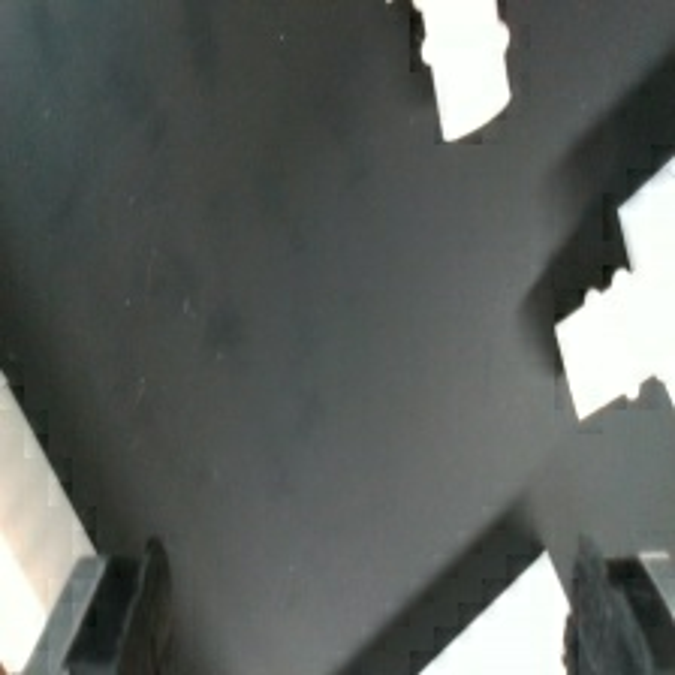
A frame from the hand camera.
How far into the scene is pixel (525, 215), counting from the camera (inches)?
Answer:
7 inches
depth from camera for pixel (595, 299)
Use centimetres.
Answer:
17 centimetres
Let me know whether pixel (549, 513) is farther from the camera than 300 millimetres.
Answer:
Nope
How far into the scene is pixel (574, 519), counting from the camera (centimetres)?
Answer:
19 centimetres
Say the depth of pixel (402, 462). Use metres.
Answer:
0.19 metres
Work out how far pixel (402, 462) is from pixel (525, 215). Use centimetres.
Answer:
7 centimetres
